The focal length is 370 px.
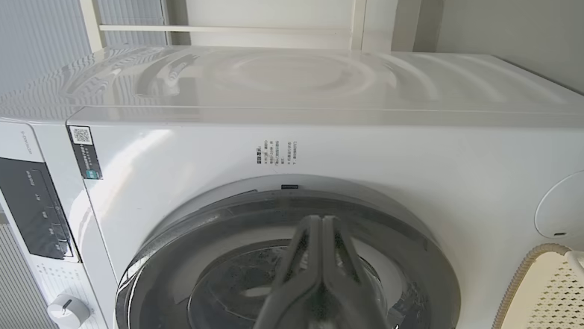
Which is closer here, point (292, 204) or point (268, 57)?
point (292, 204)

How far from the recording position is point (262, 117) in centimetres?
39.8

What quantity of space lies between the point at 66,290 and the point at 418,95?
1.823ft

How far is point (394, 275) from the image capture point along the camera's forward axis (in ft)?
1.52

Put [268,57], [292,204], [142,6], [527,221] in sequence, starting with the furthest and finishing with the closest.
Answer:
[142,6] → [268,57] → [527,221] → [292,204]

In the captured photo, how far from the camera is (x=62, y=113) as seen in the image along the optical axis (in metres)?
0.41

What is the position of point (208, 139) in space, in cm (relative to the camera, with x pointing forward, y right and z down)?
(39.3, -8.8, -2.6)

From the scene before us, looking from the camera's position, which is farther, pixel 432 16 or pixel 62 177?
pixel 432 16

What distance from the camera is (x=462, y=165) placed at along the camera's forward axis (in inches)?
16.38

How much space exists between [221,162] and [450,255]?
1.092 ft

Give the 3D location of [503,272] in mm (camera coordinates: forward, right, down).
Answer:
(506, 306, 158)

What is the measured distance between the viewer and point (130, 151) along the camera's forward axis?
15.80 inches

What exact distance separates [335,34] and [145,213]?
84.1 cm

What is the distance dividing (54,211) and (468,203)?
0.51 metres

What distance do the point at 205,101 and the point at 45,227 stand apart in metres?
0.26

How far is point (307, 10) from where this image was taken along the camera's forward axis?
1058 mm

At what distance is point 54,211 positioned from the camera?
45.2 centimetres

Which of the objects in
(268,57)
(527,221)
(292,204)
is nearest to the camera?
(292,204)

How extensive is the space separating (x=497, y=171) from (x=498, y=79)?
0.612ft

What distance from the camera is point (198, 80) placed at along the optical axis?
0.50m

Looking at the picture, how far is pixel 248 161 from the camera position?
1.340 ft

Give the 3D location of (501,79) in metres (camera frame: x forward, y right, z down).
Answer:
(0.531, 0.317, -0.128)

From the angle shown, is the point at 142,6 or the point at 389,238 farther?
the point at 142,6
